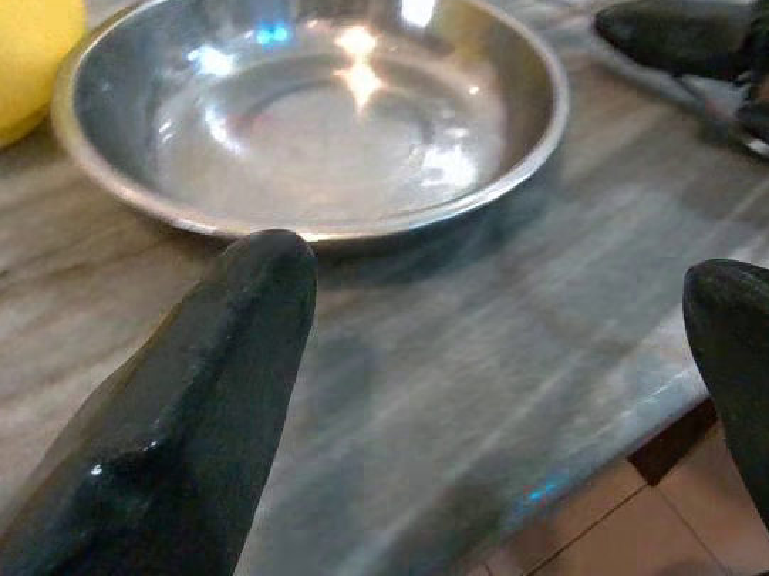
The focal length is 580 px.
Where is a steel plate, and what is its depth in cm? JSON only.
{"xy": [313, 105], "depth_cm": 21.1}
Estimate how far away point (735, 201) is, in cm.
20.3
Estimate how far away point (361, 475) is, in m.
0.125
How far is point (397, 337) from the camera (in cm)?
15.0
